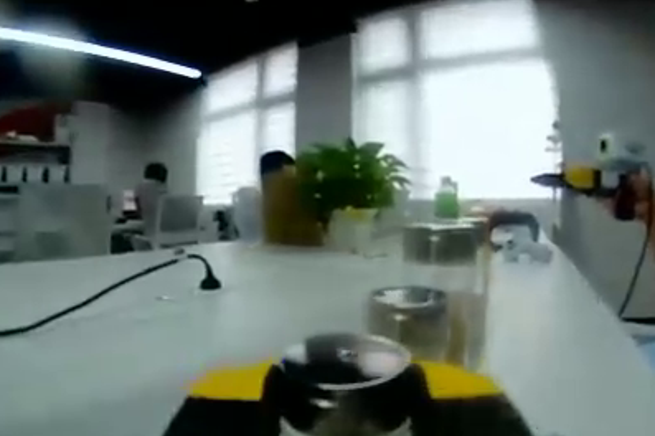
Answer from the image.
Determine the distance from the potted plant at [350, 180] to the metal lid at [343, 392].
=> ~100 cm
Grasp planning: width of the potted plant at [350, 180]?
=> ~32 cm
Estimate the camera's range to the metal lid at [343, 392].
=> ~9 cm
